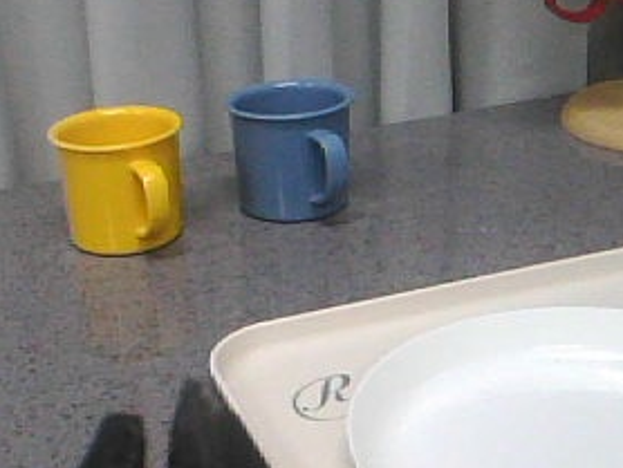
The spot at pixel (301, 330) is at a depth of 513 mm.
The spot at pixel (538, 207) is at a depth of 659 mm.
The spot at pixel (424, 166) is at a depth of 735 mm.
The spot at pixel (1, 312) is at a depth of 562 mm.
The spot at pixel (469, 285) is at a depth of 541 mm.
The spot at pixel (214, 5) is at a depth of 763 mm.
